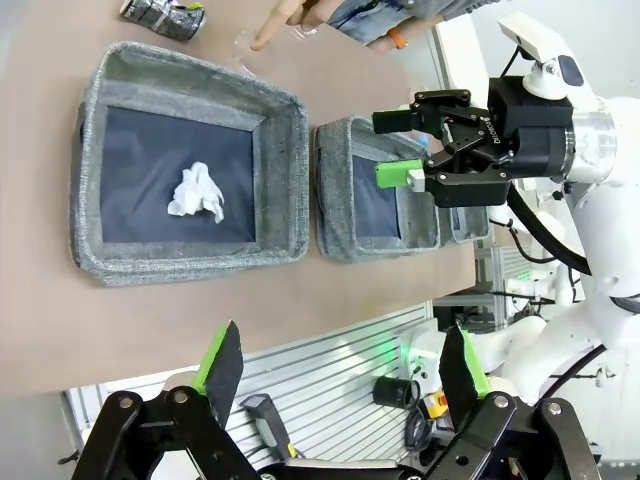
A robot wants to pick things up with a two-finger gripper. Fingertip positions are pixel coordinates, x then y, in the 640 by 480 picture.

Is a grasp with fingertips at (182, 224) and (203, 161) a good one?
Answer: Yes

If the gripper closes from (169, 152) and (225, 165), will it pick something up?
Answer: No

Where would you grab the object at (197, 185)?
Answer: [[185, 161], [212, 229]]

